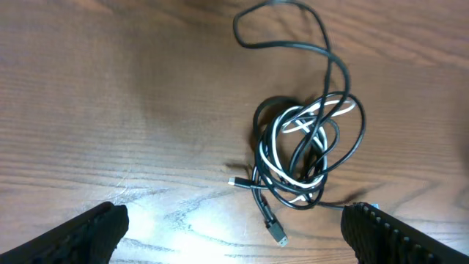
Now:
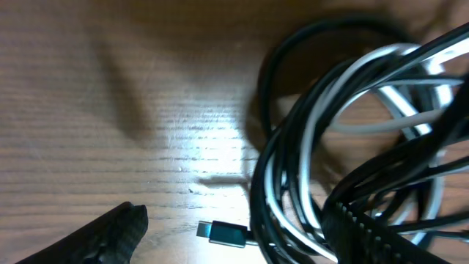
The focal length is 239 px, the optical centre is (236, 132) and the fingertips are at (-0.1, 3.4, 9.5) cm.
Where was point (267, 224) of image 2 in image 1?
[260, 170]
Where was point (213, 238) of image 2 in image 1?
[236, 183]
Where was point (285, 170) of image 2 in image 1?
[267, 145]
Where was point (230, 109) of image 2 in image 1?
[241, 131]
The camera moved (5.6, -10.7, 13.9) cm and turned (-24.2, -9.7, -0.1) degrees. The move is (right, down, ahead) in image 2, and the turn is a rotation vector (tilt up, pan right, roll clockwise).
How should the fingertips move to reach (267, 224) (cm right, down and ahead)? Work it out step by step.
In image 1: (260, 170)
Lens distortion: small
Corrected for the turn = (260, 170) rotated by (24.2, 9.7, 0.1) degrees = (304, 67)
Parallax in y = 67 - 224 = -157 px
Pixels from centre = 67 - 132 = -65 px
Depth = (focal length × move down - pixels from centre × move ahead) / parallax = (239 × (-10.7) - (-65) × 13.9) / (-157) = (-2557.3 - (-903.5)) / (-157) = -1653.8 / (-157) = 10.5 cm
Right of the camera = (x - centre x) × depth / focal length = (267 - 236) × 10.5 / 239 = 1.4 cm
Down from the camera = (y - centre y) × depth / focal length = (224 - 132) × 10.5 / 239 = 4.0 cm
From the fingertips = (right, down, depth) - fingertips = (1.4, 4.0, 10.5) - (-0.1, 3.4, 9.5) = (1.5, 0.6, 1.0) cm
If I closed now, would that point be between the fingertips? maybe
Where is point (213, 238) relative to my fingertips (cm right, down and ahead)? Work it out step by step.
In image 1: (236, 183)
Lens distortion: small
Corrected for the turn = (236, 183) rotated by (24.2, 9.7, 0.1) degrees = (277, 80)
Parallax in y = 80 - 238 = -158 px
Pixels from centre = 80 - 132 = -52 px
Depth = (focal length × move down - pixels from centre × move ahead) / parallax = (239 × (-10.7) - (-52) × 13.9) / (-158) = (-2557.3 - (-722.8)) / (-158) = -1834.5 / (-158) = 11.6 cm
Right of the camera = (x - centre x) × depth / focal length = (213 - 236) × 11.6 / 239 = -1.1 cm
Down from the camera = (y - centre y) × depth / focal length = (238 - 132) × 11.6 / 239 = 5.1 cm
From the fingertips = (right, down, depth) - fingertips = (-1.1, 5.1, 11.6) - (-0.1, 3.4, 9.5) = (-1.0, 1.7, 2.1) cm
If I closed now, would that point be between the fingertips? no
